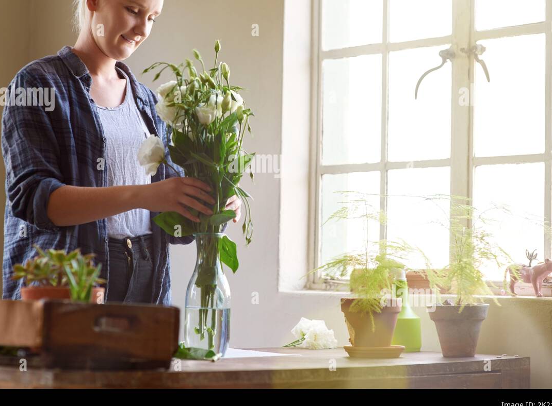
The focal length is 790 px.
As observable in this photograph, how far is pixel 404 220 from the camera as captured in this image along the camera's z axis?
2.66 m

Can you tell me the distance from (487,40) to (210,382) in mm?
1808

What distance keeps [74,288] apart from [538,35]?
186cm

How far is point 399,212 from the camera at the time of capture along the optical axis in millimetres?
2680

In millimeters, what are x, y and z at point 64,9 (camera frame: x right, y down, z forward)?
(-958, -881, 3555)

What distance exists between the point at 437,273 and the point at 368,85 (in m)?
1.09

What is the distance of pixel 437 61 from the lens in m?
2.69

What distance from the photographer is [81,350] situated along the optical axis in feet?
3.41

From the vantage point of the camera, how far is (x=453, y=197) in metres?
2.38

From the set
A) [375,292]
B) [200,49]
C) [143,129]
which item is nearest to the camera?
[375,292]

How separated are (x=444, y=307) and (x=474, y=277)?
0.32ft

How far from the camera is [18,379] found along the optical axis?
103 centimetres

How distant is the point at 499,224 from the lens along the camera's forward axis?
7.89ft

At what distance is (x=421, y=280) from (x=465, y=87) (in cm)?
70

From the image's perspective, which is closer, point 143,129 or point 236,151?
point 236,151

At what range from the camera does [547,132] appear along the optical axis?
8.00 feet

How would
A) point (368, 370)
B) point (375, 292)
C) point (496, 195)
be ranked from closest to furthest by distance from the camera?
point (368, 370) → point (375, 292) → point (496, 195)

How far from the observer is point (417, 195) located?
2.67 meters

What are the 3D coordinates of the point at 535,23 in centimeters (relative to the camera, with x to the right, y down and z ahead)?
(81, -56, 250)

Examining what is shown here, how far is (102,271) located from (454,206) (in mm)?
1005

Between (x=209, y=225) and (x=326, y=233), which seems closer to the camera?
(x=209, y=225)

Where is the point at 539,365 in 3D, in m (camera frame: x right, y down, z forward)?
(0.67, 0.42, 2.05)

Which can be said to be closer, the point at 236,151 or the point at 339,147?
the point at 236,151
